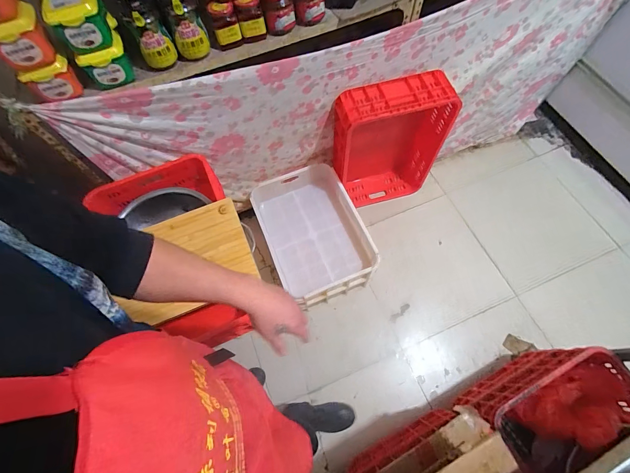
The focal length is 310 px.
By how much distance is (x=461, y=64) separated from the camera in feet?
3.924

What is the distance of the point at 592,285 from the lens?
1399mm

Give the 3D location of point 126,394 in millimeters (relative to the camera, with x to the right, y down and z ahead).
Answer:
(-143, 120, 233)

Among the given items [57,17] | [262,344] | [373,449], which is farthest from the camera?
[262,344]

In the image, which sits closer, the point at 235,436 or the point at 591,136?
the point at 235,436

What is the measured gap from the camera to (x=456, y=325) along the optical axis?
4.400 feet

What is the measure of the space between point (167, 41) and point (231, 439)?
2.921ft

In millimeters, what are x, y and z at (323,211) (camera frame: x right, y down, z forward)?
(37, -113, 1395)

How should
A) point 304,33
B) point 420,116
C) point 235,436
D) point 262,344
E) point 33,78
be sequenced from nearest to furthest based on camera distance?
1. point 235,436
2. point 33,78
3. point 304,33
4. point 420,116
5. point 262,344

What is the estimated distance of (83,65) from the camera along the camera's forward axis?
2.440 ft

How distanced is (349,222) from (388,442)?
2.692 ft

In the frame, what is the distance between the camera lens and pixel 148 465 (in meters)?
0.215

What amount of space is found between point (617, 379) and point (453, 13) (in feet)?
4.028

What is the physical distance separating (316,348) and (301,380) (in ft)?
0.467

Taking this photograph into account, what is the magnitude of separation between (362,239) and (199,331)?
0.741 metres

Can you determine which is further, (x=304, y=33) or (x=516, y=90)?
(x=516, y=90)

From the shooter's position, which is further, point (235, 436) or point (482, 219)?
point (482, 219)

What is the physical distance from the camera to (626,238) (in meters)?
1.496

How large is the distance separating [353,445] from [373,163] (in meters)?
1.212

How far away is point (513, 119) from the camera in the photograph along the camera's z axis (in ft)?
5.647

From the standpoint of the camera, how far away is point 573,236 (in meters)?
1.531

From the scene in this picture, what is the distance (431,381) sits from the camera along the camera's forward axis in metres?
1.280

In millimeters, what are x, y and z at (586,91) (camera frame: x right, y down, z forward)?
(1386, -740, 1565)
